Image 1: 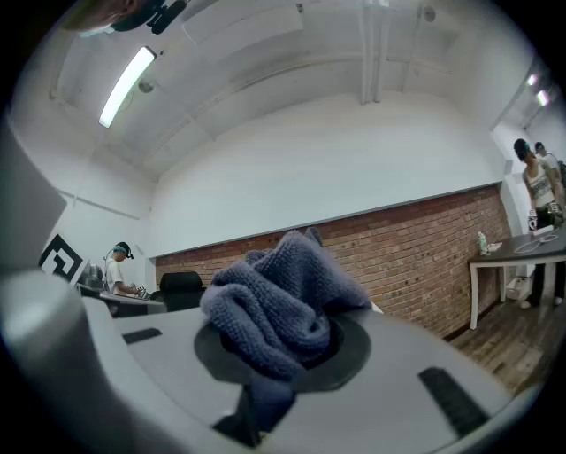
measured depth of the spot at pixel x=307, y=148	4.1 ft
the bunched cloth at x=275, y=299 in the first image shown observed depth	0.2 ft
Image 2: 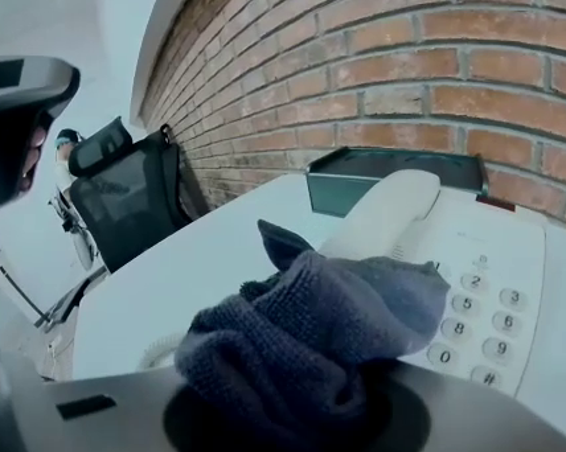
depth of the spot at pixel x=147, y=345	0.6 ft
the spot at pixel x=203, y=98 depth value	2.5 ft
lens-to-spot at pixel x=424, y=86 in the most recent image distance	0.8 ft
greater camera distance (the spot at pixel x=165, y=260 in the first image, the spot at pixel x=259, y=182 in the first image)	the spot at pixel x=165, y=260 in the first image
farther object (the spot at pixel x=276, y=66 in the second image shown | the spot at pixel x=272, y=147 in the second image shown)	the spot at pixel x=272, y=147 in the second image shown
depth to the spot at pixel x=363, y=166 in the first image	3.4 ft
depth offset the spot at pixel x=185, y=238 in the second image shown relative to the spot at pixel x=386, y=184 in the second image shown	0.8 ft
